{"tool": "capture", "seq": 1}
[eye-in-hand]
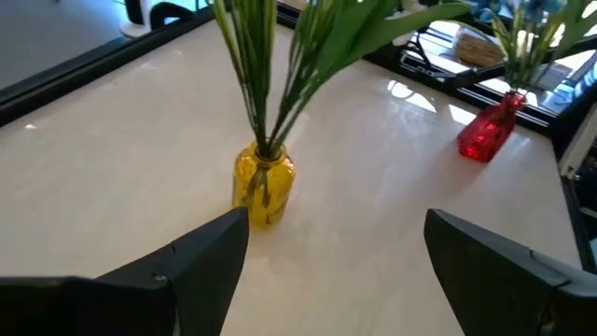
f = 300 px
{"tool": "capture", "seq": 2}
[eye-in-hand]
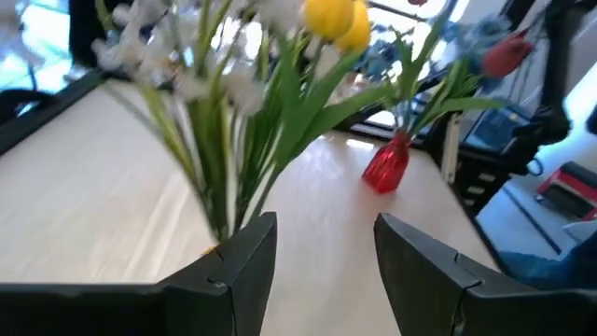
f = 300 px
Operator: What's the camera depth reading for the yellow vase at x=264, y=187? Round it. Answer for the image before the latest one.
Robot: about 12 in
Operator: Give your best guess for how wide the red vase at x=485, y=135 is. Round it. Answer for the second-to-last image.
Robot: about 2 in
